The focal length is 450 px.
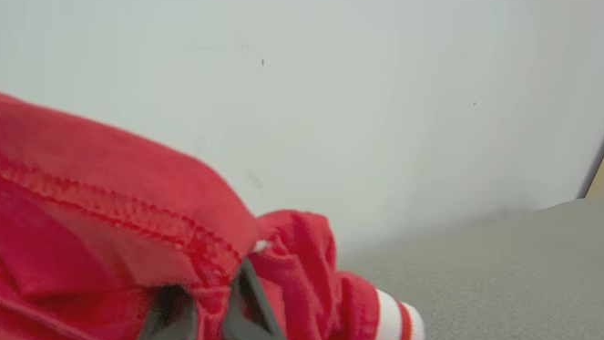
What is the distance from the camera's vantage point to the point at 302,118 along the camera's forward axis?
688 mm

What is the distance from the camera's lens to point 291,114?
0.670m

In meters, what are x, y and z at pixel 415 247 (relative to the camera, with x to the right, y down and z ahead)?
(0.174, 0.123, 0.736)

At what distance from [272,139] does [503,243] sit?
41.5 cm

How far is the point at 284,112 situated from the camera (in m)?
0.659

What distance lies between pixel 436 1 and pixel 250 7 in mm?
368

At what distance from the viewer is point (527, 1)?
0.993m

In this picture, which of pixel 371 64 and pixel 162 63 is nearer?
pixel 162 63

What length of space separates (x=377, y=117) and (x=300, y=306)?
2.335ft

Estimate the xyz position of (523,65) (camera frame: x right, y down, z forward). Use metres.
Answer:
(0.452, -0.213, 1.079)

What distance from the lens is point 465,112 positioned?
0.984 m

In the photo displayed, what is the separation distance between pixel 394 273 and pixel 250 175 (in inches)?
9.57

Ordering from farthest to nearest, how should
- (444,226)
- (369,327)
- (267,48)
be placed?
(444,226)
(267,48)
(369,327)

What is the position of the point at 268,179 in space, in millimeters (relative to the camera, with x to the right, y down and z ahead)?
(-51, 14, 680)

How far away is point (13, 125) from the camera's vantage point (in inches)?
3.12

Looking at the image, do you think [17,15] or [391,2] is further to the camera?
[391,2]

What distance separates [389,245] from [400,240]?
31mm

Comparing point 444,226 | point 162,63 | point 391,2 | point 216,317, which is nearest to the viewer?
point 216,317

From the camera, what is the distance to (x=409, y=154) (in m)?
0.908

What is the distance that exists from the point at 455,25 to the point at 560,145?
0.709m

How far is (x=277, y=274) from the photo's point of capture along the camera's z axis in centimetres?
11.1

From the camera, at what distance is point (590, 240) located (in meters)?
0.856

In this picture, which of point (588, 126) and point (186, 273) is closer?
point (186, 273)
